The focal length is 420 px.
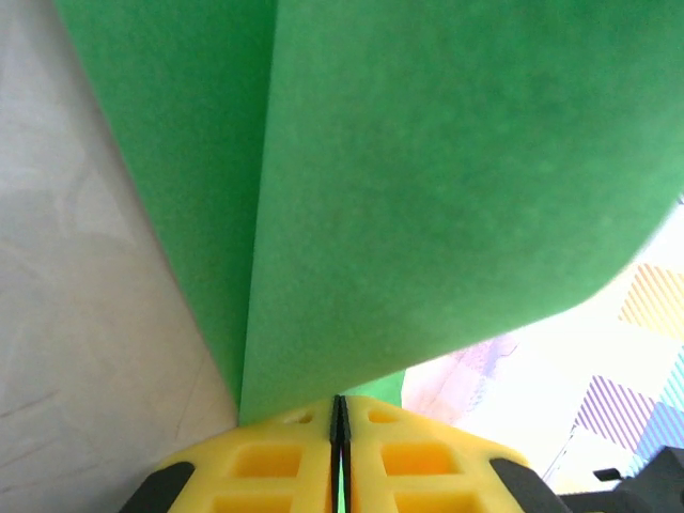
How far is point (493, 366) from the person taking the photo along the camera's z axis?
7.24 inches

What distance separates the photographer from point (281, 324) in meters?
0.063

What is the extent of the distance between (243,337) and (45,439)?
0.028m

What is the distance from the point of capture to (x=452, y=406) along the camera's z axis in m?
0.161

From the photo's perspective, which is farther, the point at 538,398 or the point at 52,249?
the point at 538,398

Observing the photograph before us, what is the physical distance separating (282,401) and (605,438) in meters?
0.712

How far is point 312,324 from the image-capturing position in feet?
0.205

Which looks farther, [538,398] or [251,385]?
[538,398]

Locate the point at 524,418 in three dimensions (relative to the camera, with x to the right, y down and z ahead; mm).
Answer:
(129, 110, 284)

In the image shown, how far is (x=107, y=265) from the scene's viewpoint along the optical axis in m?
0.049

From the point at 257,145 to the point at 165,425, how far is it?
4.4 cm

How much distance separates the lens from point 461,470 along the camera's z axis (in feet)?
0.201

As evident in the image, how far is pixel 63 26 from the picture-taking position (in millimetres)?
39

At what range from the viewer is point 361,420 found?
76mm

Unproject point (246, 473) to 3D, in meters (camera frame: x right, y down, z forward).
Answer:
(-0.015, 0.036, 0.069)

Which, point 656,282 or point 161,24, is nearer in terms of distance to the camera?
point 161,24

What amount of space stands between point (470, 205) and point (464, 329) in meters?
0.020

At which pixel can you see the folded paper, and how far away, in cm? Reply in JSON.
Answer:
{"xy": [429, 183], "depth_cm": 5.1}
